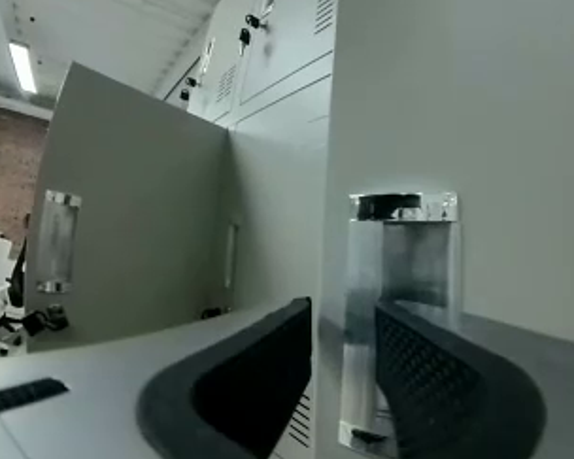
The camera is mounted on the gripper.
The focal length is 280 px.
How far is pixel [314, 97] from where the picture was taken, in inches? Format: JSON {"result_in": 11.2}
How far is pixel [121, 87] from where the picture was taken, in inches? Format: JSON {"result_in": 12.6}
How far is pixel [121, 252] from where the picture was taken, in inches? Format: JSON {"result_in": 13.8}
How far is pixel [452, 295] from where the picture was taken, in inches? Format: JSON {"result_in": 4.2}
How far is pixel [312, 229] from where the picture was taken, in inches? Format: JSON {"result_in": 10.9}
How far is pixel [101, 123] from where the picture was taken, in inches? Format: JSON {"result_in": 12.2}
